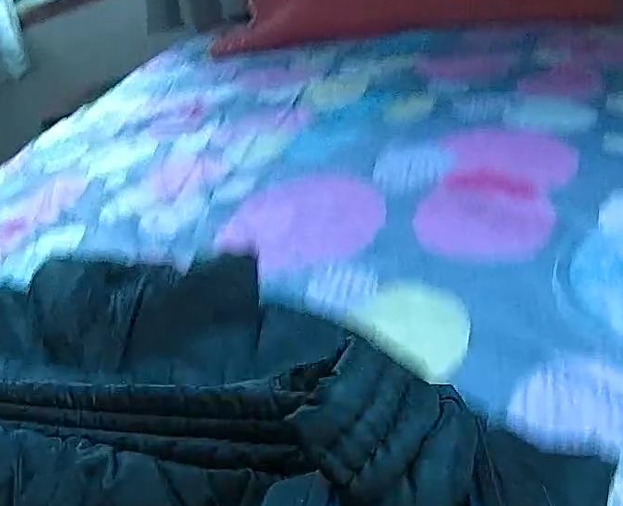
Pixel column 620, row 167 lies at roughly 45.8 centimetres from the camera.
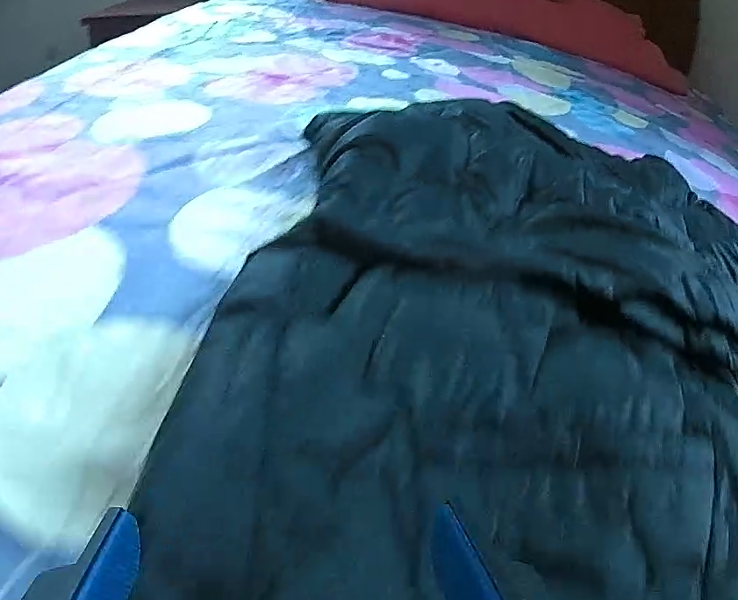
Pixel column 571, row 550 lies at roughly 15.1 centimetres from the camera.
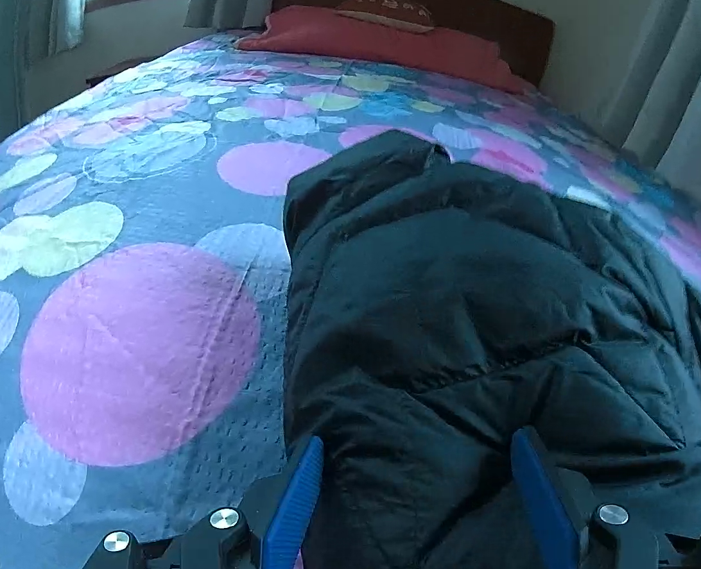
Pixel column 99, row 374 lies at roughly 18.3 centimetres from the camera.
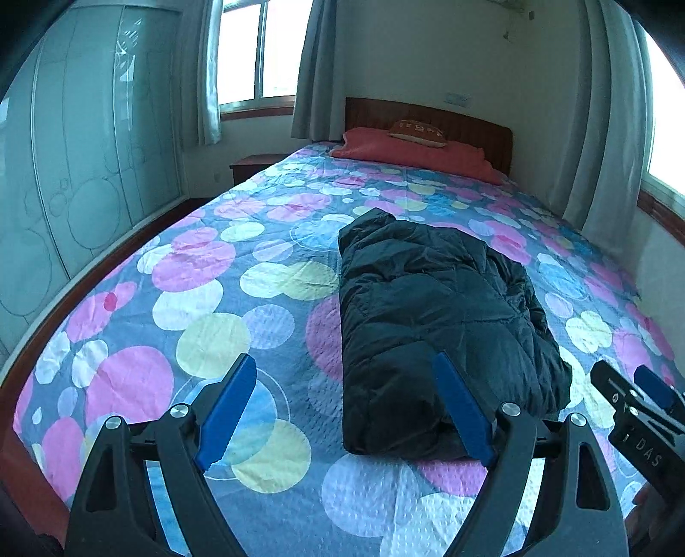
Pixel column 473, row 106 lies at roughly 123.8 centimetres from the camera.
